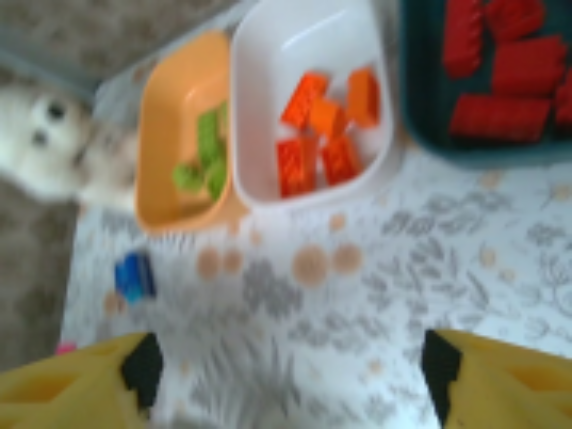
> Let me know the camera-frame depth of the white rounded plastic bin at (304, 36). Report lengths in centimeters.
41.2cm.
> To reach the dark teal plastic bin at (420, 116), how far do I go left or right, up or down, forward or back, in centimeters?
10.6cm right, 2.5cm up, 21.6cm forward.
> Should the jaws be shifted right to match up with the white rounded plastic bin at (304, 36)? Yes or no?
Yes.
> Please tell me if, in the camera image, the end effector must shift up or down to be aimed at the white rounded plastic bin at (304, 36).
Up.
